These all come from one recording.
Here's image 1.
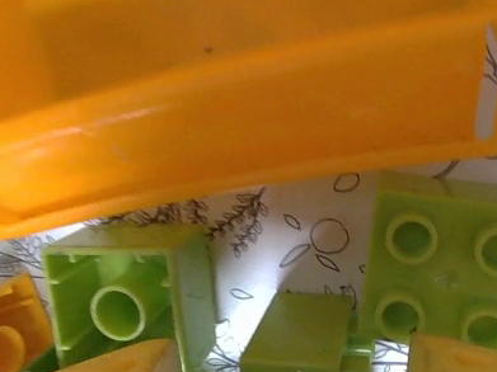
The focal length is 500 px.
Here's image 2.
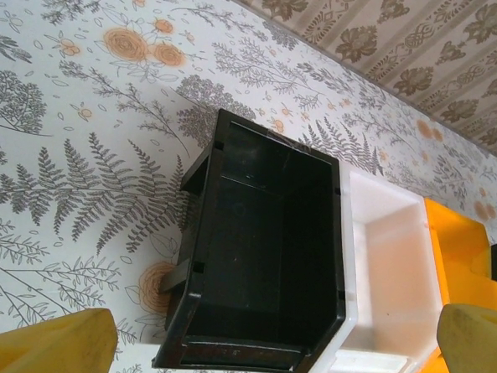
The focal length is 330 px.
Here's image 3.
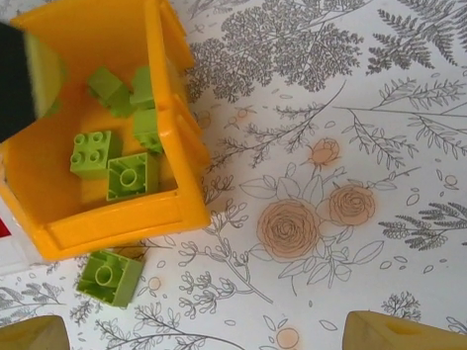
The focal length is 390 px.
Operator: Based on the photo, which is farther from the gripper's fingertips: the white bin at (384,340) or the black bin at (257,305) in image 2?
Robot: the white bin
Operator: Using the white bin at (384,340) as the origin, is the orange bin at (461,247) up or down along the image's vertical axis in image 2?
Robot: up
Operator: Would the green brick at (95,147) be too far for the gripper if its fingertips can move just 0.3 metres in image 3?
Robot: no
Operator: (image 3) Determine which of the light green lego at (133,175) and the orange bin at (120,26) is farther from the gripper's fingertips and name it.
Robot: the orange bin
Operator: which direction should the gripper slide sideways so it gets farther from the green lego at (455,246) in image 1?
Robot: left
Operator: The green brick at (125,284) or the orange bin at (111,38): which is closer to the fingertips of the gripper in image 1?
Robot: the green brick
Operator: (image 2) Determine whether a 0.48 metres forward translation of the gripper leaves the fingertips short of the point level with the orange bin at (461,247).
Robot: no
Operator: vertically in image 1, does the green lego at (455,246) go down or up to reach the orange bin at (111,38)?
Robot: up
